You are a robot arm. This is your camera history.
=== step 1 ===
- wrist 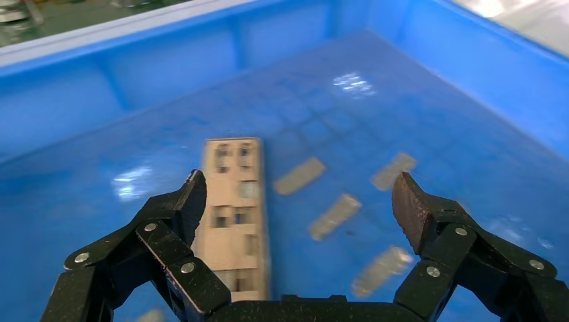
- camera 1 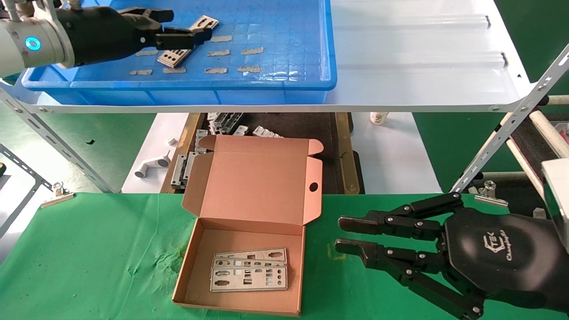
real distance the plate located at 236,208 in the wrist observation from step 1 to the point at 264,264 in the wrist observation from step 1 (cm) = 5
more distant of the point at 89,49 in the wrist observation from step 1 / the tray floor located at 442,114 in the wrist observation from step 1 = tray floor located at 442,114 in the wrist observation from step 1
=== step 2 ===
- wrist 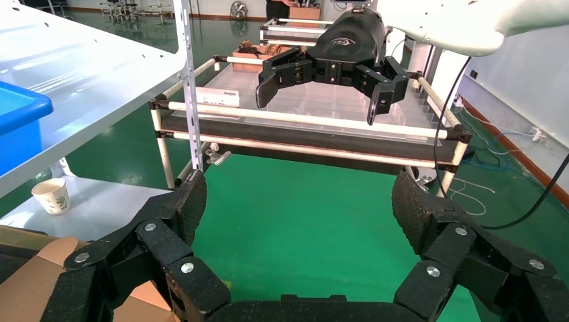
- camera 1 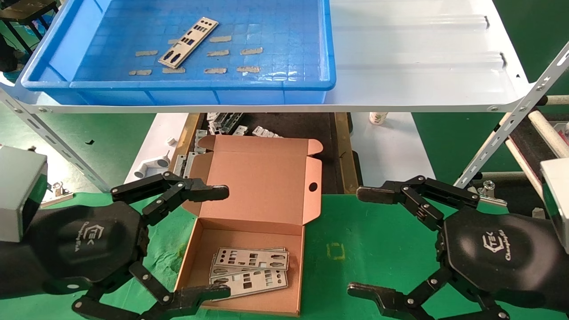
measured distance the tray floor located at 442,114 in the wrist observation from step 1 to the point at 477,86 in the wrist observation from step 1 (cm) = 5
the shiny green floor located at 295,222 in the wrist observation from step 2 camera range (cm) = 65
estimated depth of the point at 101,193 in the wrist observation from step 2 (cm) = 88
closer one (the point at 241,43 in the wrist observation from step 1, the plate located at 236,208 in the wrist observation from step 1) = plate located at 236,208 in the wrist observation from step 1
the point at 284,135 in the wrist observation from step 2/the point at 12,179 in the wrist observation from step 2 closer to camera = point at 12,179 in the wrist observation from step 2
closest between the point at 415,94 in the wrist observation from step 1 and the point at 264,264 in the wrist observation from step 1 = point at 264,264 in the wrist observation from step 1
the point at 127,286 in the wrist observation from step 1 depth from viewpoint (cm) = 10
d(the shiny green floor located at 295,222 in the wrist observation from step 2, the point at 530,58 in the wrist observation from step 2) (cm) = 252
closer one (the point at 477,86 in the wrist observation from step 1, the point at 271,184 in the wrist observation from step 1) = point at 271,184 in the wrist observation from step 1
